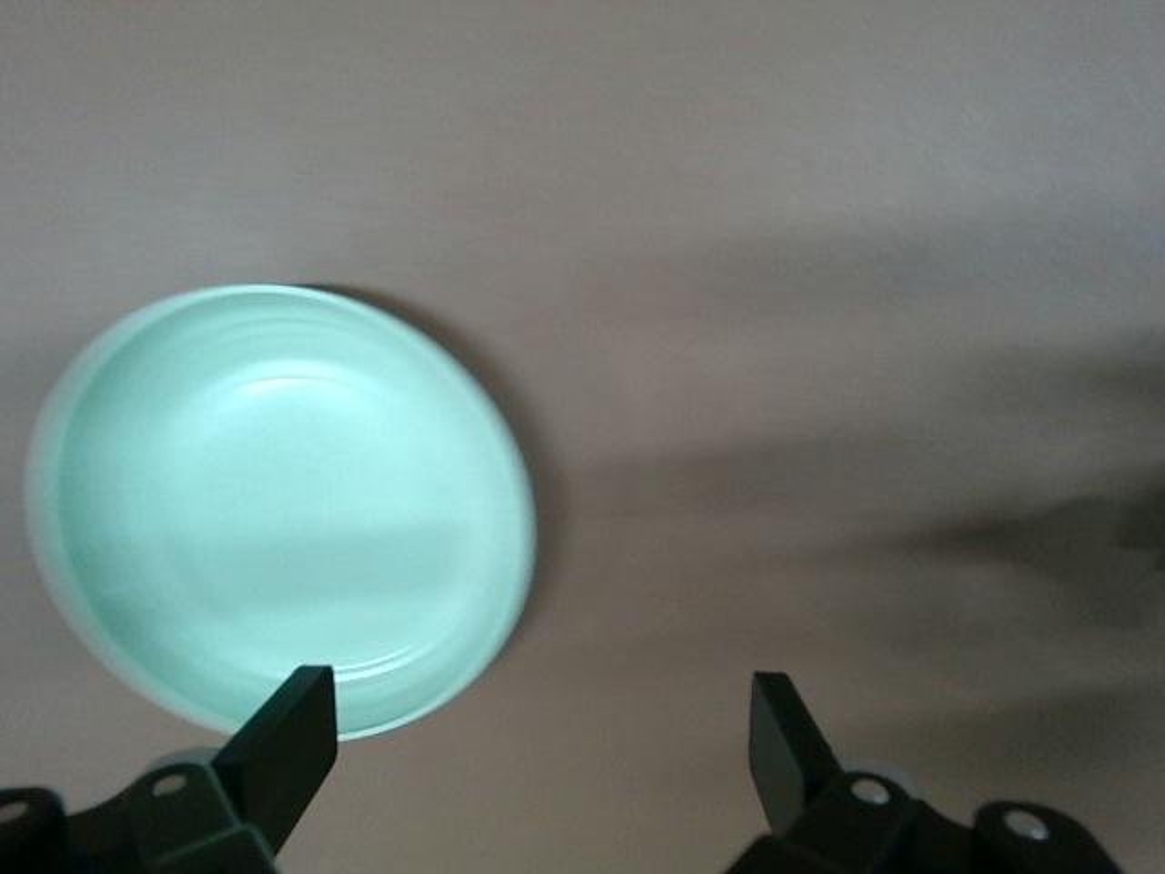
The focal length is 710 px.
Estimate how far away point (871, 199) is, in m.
0.29
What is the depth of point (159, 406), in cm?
29.2
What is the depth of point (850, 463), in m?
0.31
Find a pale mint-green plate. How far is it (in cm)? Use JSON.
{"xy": [277, 483], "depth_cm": 30.4}
